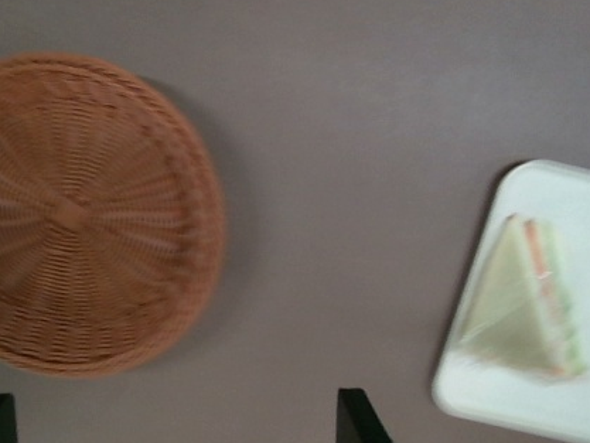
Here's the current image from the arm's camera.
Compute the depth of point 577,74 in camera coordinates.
Approx. 51.9 cm.
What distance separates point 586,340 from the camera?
Approx. 57.4 cm.
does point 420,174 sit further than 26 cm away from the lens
Yes.
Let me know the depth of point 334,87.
Approx. 51.0 cm.
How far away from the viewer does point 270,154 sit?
Approx. 52.0 cm.
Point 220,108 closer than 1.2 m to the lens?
Yes.
